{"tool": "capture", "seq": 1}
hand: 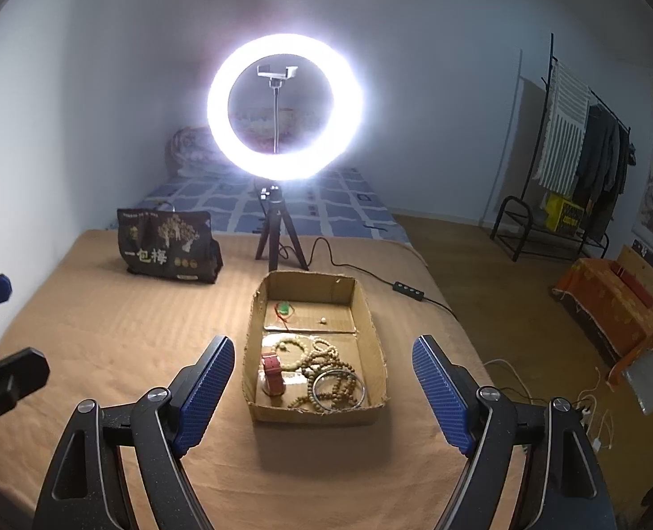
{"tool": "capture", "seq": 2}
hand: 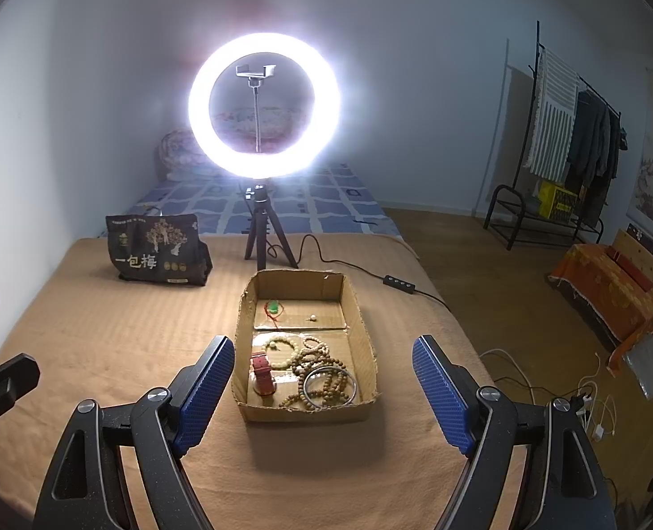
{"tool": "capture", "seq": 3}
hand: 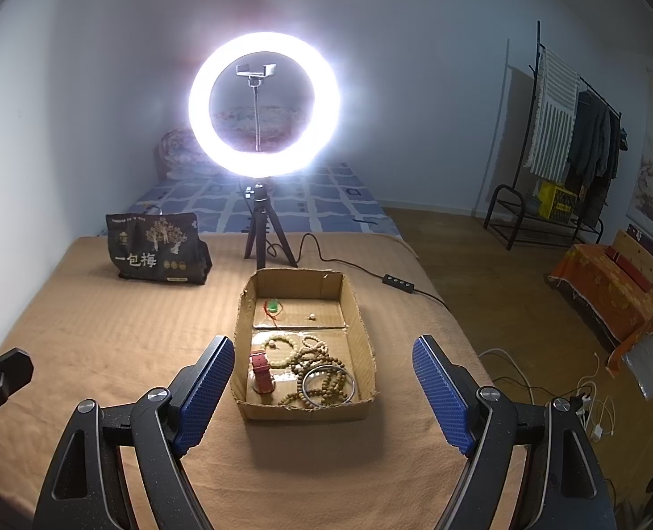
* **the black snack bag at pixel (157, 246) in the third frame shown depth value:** 48.1 centimetres
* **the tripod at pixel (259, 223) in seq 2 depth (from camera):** 50.3 centimetres
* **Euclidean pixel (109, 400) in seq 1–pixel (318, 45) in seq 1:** 61.6 centimetres
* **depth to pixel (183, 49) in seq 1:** 90.3 centimetres
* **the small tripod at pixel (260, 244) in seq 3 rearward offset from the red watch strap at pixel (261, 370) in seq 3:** 21.0 centimetres
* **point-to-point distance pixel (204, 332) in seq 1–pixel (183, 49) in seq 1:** 137.1 centimetres
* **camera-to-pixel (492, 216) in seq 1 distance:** 196.6 centimetres
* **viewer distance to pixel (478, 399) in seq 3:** 7.2 centimetres
